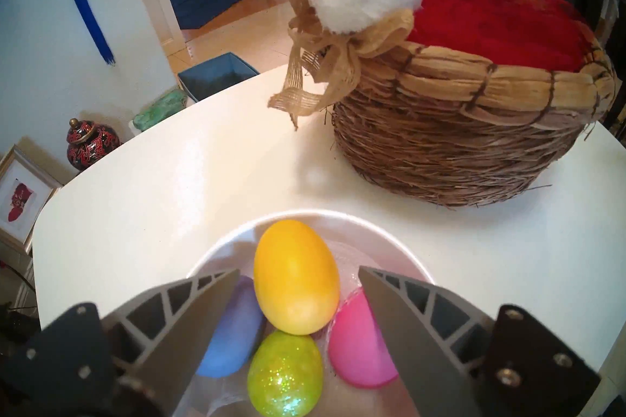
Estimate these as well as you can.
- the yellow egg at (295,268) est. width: 3.9 cm
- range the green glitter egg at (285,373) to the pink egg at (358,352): 3.2 cm
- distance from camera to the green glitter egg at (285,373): 10.5 cm
